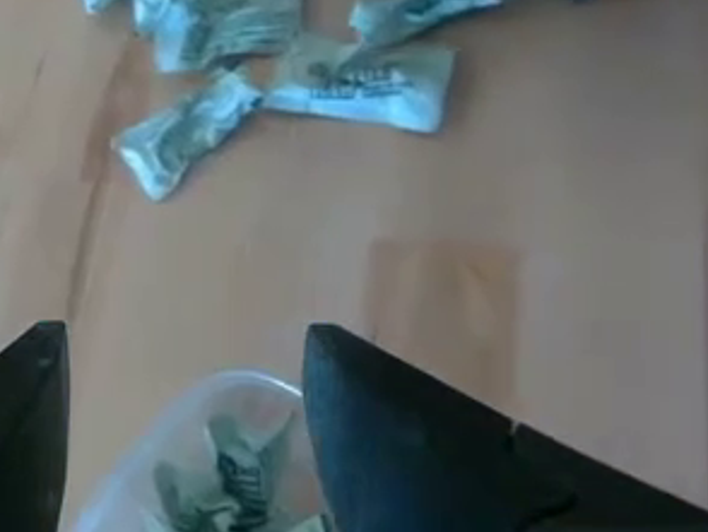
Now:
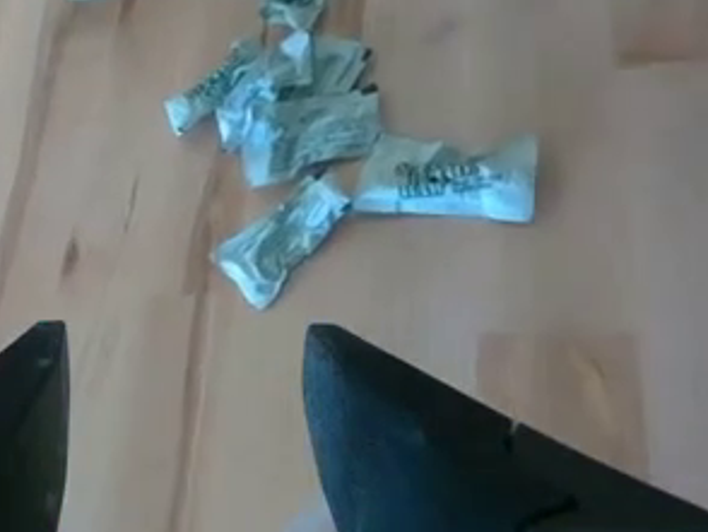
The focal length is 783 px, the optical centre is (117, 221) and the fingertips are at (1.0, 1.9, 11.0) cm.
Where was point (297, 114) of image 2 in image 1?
[216, 2]
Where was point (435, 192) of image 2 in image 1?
[345, 94]
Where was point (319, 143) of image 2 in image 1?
[235, 34]
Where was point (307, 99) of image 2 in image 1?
out of view
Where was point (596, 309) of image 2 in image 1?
[485, 224]
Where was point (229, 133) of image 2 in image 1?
[144, 16]
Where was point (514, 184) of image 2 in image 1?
[424, 92]
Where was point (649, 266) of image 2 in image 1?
[542, 184]
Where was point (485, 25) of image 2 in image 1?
out of view
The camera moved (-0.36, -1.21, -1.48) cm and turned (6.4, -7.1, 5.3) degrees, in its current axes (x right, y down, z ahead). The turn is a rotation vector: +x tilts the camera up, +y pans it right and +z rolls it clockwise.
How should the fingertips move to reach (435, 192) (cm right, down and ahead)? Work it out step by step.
Same point in image 1: (345, 94)
Lens distortion: small
Corrected for the turn = (345, 94) rotated by (-6.4, 7.1, -5.3) degrees = (441, 153)
Disparity in y = 153 - 192 = -39 px
Pixels from centre = 153 - 221 = -68 px
Depth = (focal length × move down - pixels from centre × move ahead) / disparity = (783 × (-1.21) - (-68) × (-1.48)) / (-39) = (-947.43 - 100.64) / (-39) = -1048.07 / (-39) = 26.9 cm
Right of the camera = (x - centre x) × depth / focal length = (435 - 117) × 26.9 / 783 = 10.9 cm
Down from the camera = (y - centre y) × depth / focal length = (192 - 221) × 26.9 / 783 = -1.0 cm
From the fingertips = (right, down, depth) - fingertips = (10.9, -1.0, 26.9) - (1.0, 1.9, 11.0) = (9.9, -2.9, 15.9) cm
Between the fingers? no
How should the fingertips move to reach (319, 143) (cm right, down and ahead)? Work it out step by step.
Same point in image 1: (235, 34)
Lens distortion: small
Corrected for the turn = (235, 34) rotated by (-6.4, 7.1, -5.3) degrees = (319, 106)
Disparity in y = 106 - 143 = -37 px
Pixels from centre = 106 - 221 = -115 px
Depth = (focal length × move down - pixels from centre × move ahead) / disparity = (783 × (-1.21) - (-115) × (-1.48)) / (-37) = (-947.43 - 170.2) / (-37) = -1117.63 / (-37) = 30.2 cm
Right of the camera = (x - centre x) × depth / focal length = (319 - 117) × 30.2 / 783 = 7.8 cm
Down from the camera = (y - centre y) × depth / focal length = (143 - 221) × 30.2 / 783 = -3.0 cm
From the fingertips = (right, down, depth) - fingertips = (7.8, -3.0, 30.2) - (1.0, 1.9, 11.0) = (6.8, -4.9, 19.2) cm
Between the fingers? no
